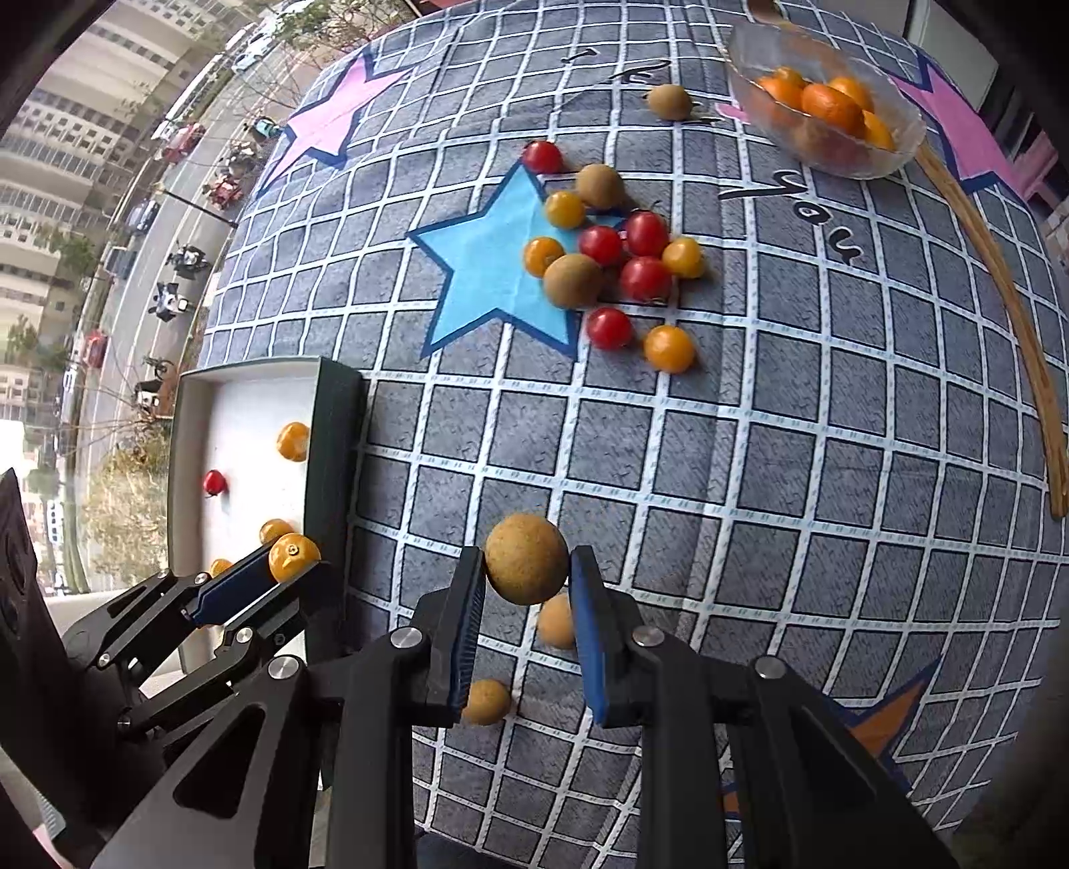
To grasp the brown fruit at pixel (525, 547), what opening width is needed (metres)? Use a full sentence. Side to side, the width of the brown fruit at pixel (525, 547) is about 0.025 metres.
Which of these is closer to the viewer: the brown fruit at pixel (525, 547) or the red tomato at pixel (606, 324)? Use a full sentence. Of the two, the brown fruit at pixel (525, 547) and the red tomato at pixel (606, 324), the one nearest the camera is the brown fruit.
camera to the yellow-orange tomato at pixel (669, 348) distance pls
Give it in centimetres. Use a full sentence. Seen from the camera, the yellow-orange tomato at pixel (669, 348) lies at a depth of 16.2 centimetres.
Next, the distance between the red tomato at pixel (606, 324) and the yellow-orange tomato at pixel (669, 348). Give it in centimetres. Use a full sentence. A straight line from the red tomato at pixel (606, 324) to the yellow-orange tomato at pixel (669, 348) would be 3.0 centimetres long.
